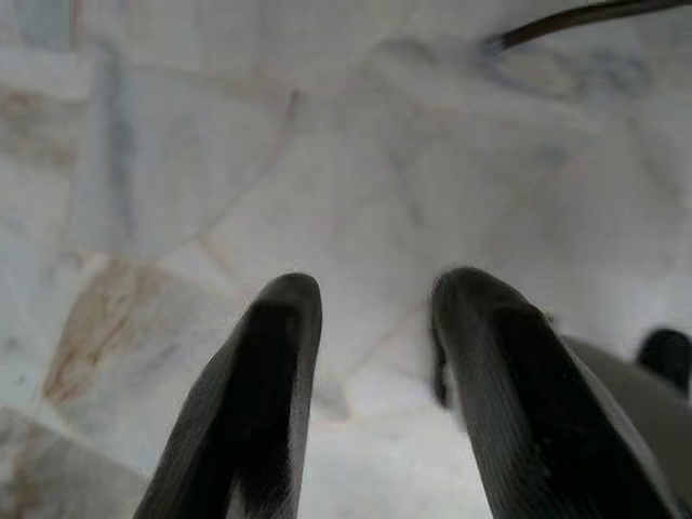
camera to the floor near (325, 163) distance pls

Around 67.8 cm

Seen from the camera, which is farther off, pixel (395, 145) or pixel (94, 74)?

Pixel (94, 74)

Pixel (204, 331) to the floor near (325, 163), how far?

Around 32.5 cm

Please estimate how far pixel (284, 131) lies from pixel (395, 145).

Around 18.2 cm

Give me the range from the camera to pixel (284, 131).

Around 70.8 cm

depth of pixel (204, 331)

Around 69.6 cm

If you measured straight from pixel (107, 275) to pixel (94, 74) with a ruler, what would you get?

Around 38.8 cm

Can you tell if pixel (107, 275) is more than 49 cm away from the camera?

Yes

